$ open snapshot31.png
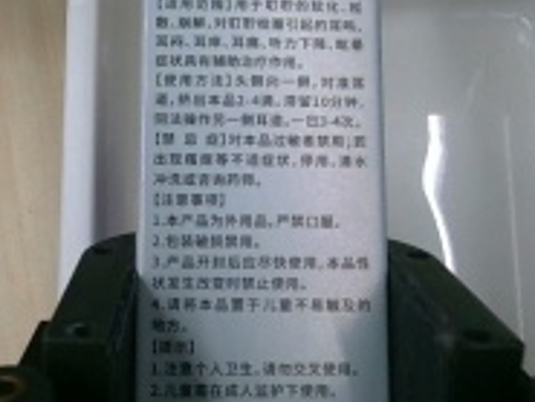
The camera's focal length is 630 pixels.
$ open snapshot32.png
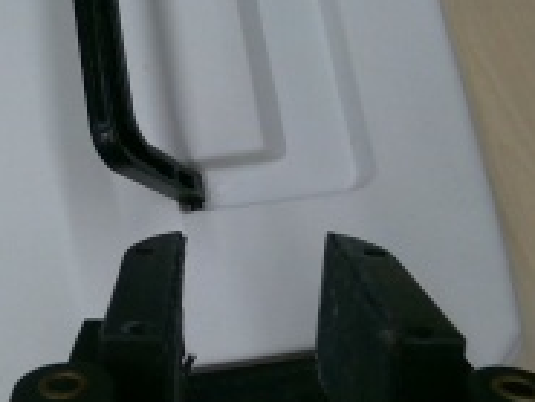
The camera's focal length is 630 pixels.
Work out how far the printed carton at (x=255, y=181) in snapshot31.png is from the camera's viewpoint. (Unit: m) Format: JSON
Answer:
{"estimate_m": 0.086}
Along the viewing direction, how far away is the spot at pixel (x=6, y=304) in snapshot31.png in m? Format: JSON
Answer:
{"estimate_m": 0.258}
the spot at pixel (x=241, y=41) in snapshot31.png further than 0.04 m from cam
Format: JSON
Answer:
{"estimate": true}
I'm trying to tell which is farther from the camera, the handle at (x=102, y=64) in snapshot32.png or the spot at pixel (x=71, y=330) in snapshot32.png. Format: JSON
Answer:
{"estimate": "spot at pixel (x=71, y=330) in snapshot32.png"}
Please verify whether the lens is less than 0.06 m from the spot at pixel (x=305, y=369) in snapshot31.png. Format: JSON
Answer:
{"estimate": false}
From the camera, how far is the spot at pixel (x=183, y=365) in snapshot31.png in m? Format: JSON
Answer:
{"estimate_m": 0.081}
